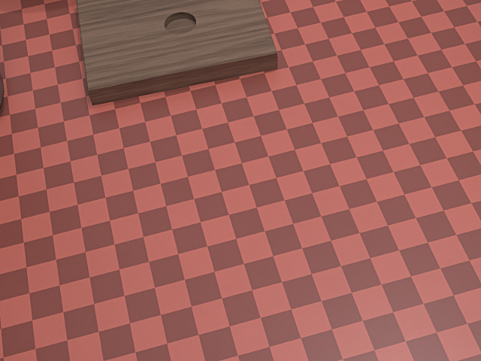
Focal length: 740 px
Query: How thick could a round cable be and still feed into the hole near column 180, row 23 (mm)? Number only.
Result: 12
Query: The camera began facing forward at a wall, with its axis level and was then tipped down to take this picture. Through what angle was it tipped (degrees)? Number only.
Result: 54
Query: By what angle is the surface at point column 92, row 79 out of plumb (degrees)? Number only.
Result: 90
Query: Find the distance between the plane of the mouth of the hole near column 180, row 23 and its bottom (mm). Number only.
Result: 3
